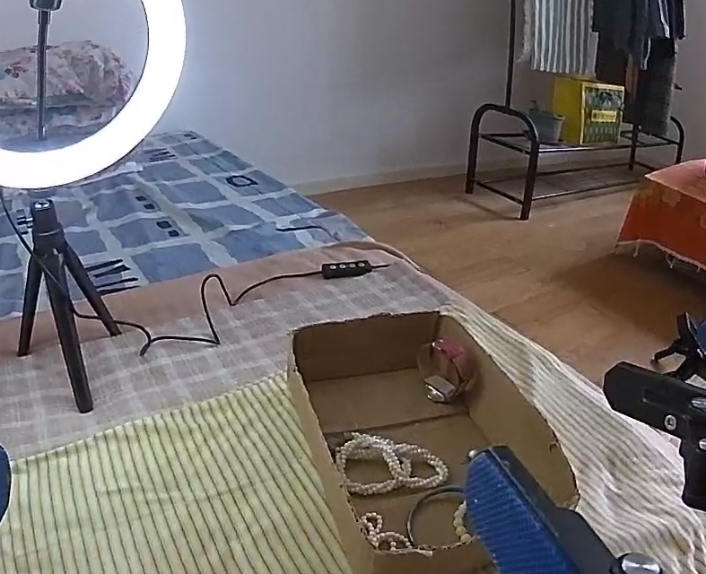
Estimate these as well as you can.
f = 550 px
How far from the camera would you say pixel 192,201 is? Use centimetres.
Roughly 104.7 centimetres
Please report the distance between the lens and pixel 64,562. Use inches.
Roughly 12.5 inches
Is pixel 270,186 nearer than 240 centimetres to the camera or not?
Yes
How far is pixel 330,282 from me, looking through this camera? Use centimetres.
Roughly 73.5 centimetres
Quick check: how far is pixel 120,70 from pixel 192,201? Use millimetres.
Roughly 369 millimetres
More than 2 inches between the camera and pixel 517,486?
Yes
